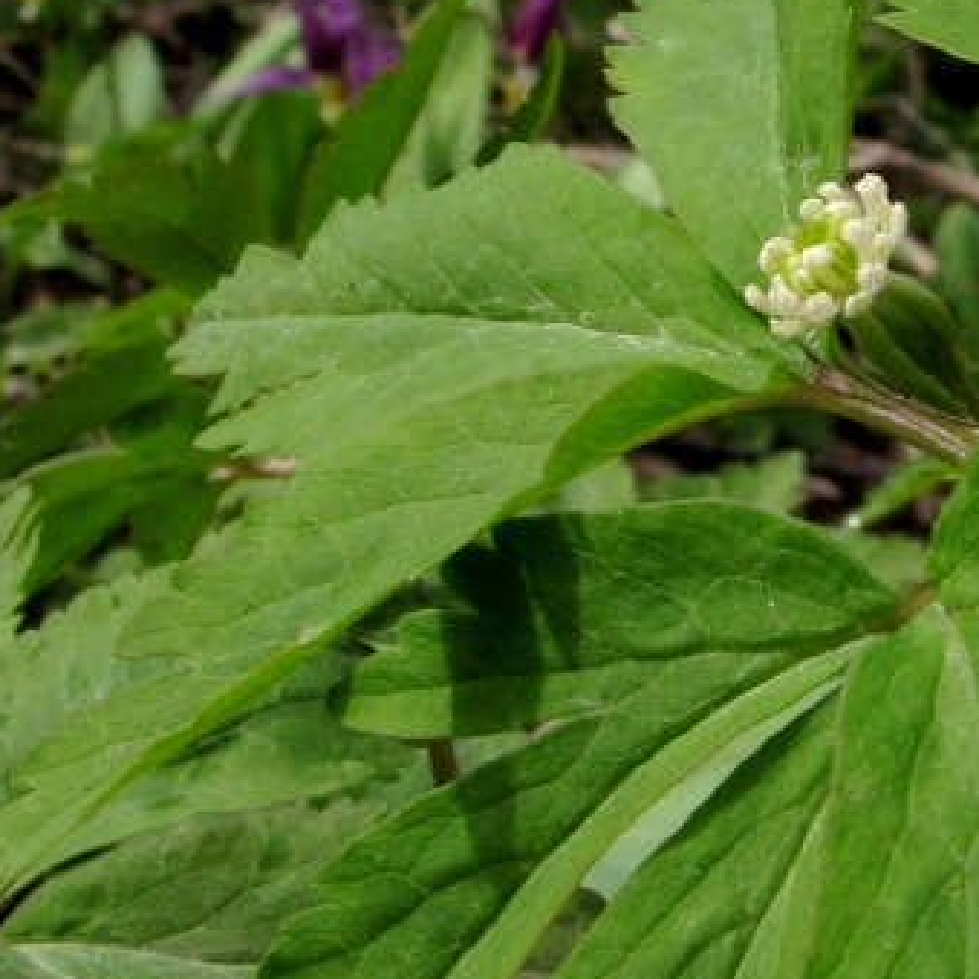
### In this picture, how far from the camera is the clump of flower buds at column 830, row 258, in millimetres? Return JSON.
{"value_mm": 191}

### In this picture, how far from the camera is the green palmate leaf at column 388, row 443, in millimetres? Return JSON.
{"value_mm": 192}

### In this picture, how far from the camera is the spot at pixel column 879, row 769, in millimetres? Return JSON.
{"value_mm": 175}

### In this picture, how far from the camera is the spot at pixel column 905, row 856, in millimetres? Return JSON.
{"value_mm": 172}

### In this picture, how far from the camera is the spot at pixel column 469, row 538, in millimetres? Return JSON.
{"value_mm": 180}

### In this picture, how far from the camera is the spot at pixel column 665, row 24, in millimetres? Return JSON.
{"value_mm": 220}

